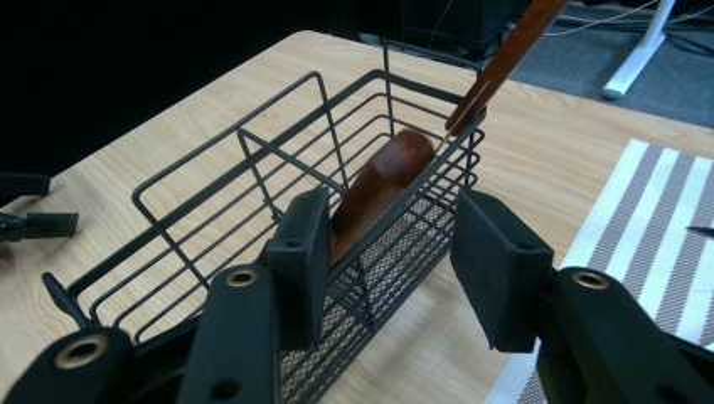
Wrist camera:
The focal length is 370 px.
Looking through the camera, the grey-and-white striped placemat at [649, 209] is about eleven inches away.
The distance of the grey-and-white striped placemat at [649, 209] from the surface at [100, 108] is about thirty-five inches.
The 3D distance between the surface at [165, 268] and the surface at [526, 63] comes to sixty-five inches.
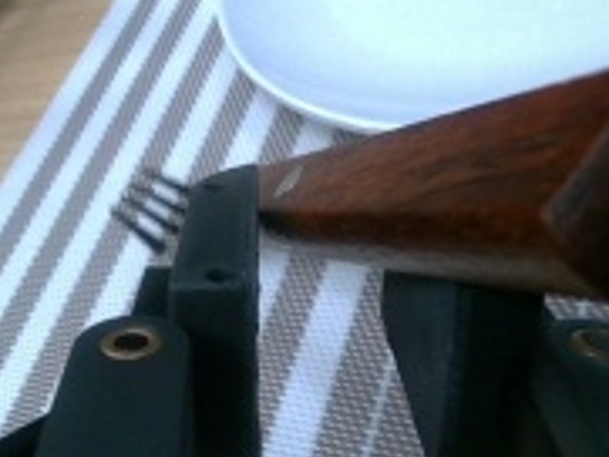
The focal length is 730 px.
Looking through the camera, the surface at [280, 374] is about seven inches away.
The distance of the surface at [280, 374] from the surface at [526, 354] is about four inches.
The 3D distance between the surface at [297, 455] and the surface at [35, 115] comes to seven inches.
